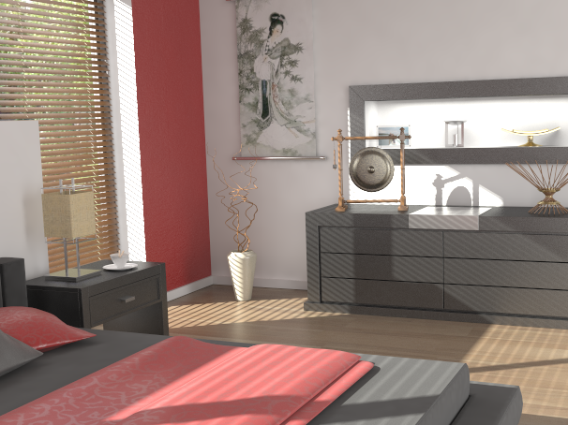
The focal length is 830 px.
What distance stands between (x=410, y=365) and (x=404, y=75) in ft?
9.08

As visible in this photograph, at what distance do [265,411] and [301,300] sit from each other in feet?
10.0

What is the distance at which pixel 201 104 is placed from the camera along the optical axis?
231 inches

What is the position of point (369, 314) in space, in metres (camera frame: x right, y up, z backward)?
(0.51, -0.60, -4.91)

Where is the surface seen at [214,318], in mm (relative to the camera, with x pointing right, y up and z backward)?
(-416, -636, -4965)

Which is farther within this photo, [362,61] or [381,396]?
[362,61]

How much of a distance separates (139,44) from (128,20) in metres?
0.16

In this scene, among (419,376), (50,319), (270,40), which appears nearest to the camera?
(419,376)

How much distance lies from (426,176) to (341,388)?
2862 millimetres

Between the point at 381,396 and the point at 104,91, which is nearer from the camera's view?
the point at 381,396

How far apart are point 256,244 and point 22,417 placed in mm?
3503

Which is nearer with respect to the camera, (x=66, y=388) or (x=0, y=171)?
(x=66, y=388)

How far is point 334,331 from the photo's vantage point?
4.56m

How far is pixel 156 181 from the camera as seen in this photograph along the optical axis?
536 centimetres

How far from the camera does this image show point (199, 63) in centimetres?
582

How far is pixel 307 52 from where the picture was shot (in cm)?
548

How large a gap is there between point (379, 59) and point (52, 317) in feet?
9.39

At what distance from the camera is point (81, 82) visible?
5.06m

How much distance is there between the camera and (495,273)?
180 inches

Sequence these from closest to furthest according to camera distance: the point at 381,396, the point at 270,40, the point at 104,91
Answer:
the point at 381,396 < the point at 104,91 < the point at 270,40

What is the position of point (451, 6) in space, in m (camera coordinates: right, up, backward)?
(1.02, 1.26, -5.07)

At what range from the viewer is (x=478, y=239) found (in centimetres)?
460

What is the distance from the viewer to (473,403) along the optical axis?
283 cm
